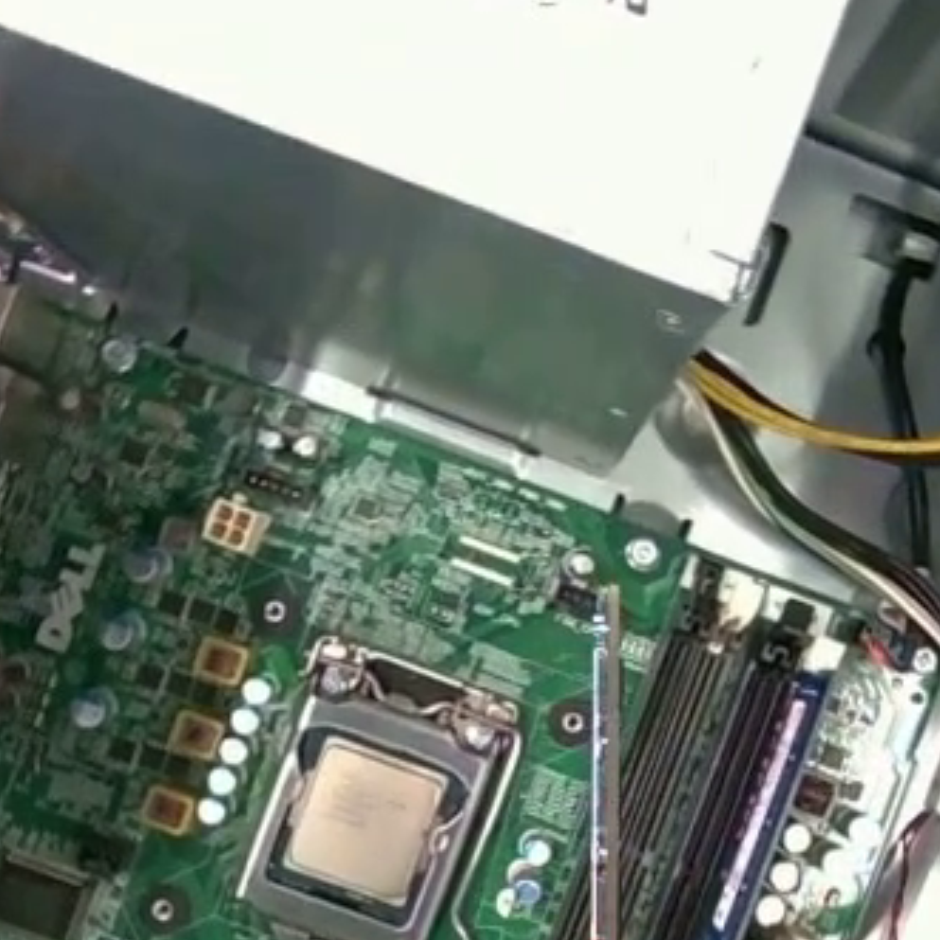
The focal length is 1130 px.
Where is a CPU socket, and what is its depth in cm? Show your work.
Location: (393, 776)
Opposite edges: (278, 779), (474, 847)
Apparent size = sqrt((474 - 278)^2 + (847 - 779)^2) = 207 px
Physical size: about 4.8 cm
Distance = focal length * physical size / apparent size = 1130 * 4.8 / 207 = 26.2 cm
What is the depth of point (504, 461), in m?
0.275
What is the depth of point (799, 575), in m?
0.278
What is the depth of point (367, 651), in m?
0.263
